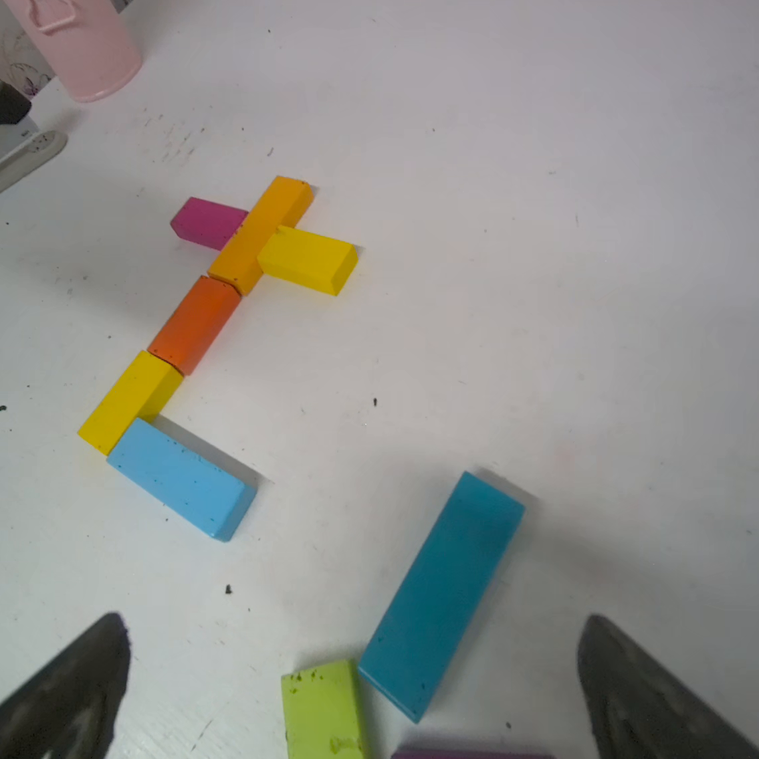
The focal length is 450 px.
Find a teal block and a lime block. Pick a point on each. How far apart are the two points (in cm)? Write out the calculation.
Teal block: pixel (445, 589), depth ≈ 18.7 cm
Lime block: pixel (323, 721), depth ≈ 17.3 cm
Offset in the image plane ≈ 6.5 cm
Depth offset = 18.7 − 17.3 = 1.4 cm
Total distance = √(offset in the image plane² + depth offset²) = √(6.5² + 1.4²) = 6.6 cm
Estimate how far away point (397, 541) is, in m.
0.211
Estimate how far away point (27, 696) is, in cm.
7.1
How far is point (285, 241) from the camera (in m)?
0.302
